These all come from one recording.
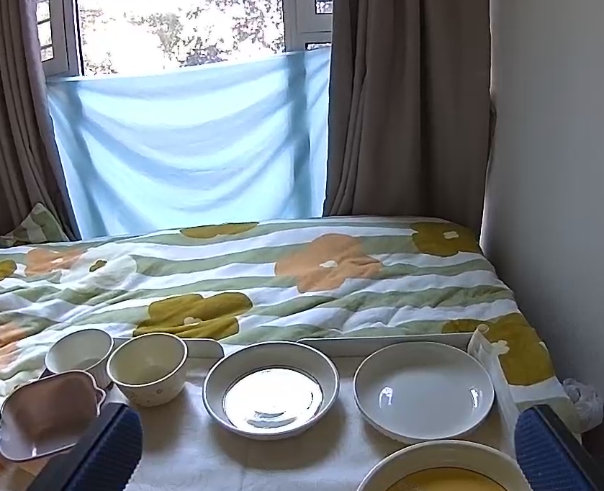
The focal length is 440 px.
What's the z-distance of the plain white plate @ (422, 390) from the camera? 52.8 cm
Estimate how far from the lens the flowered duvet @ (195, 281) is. 118.1 cm
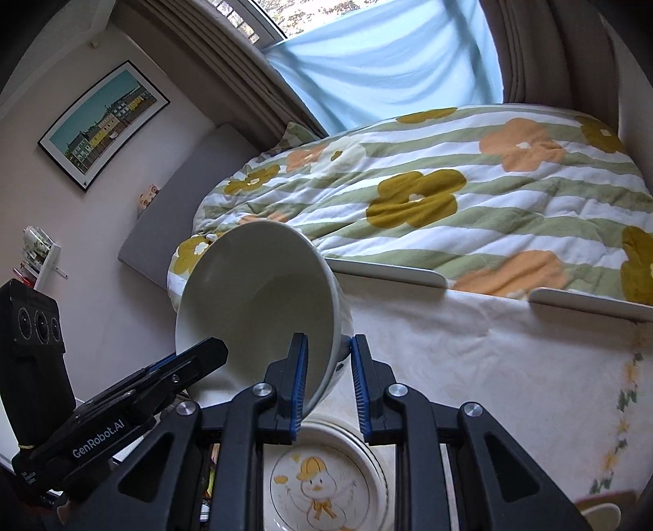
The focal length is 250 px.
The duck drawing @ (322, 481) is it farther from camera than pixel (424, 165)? no
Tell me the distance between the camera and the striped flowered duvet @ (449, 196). 55.5 cm
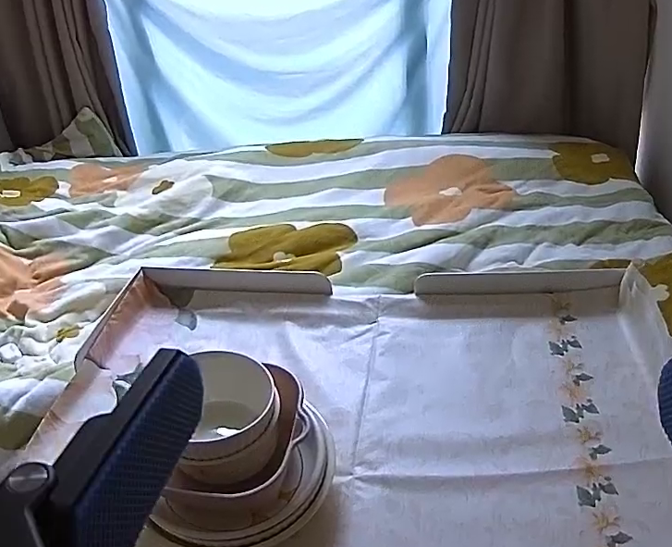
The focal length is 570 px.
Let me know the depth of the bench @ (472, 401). 52.6 cm
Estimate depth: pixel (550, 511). 40.9 cm
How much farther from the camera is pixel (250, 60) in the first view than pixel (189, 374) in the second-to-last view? 140.8 cm
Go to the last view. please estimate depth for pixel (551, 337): 58.3 cm
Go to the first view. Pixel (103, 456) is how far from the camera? 8.8 cm
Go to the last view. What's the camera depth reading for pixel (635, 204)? 108.1 cm
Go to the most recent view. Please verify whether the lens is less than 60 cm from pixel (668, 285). no
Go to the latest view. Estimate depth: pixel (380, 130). 174.5 cm
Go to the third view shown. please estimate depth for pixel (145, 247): 119.3 cm
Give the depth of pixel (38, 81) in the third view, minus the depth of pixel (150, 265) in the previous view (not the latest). 64.4 cm
